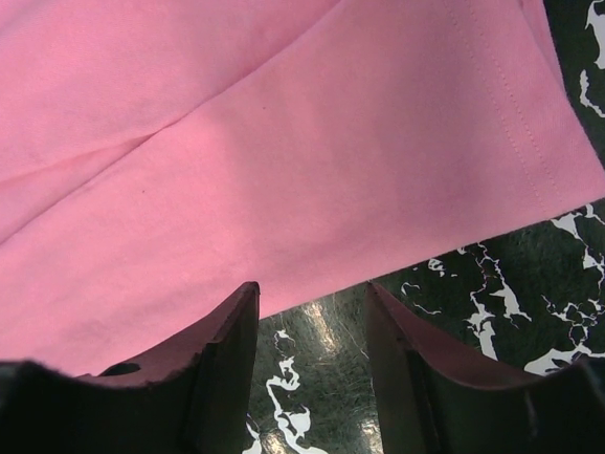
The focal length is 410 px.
Pick the farther one: point column 587, row 216 or point column 58, row 264.
point column 58, row 264
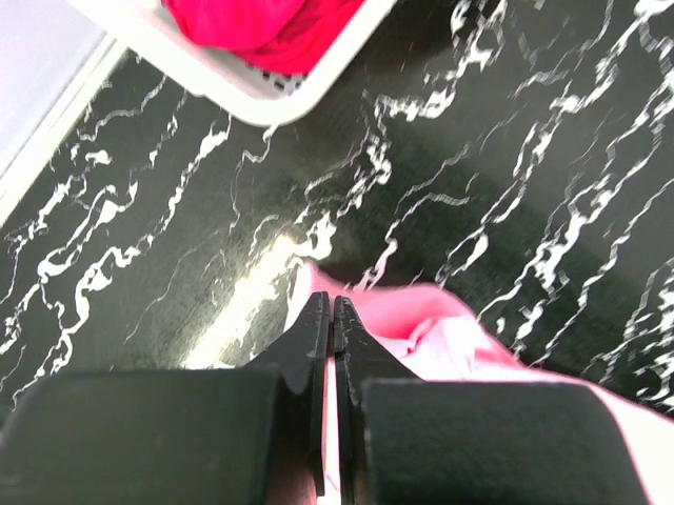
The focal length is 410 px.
Pick the farther one: point column 163, row 137 or point column 225, row 31.
point column 163, row 137
